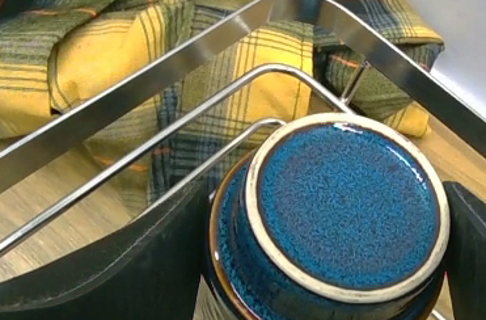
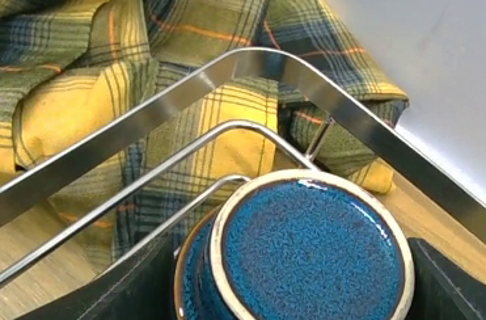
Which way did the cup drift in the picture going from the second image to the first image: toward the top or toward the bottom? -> Toward the top
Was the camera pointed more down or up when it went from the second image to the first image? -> Down
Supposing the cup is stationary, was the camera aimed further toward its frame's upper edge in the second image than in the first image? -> Yes
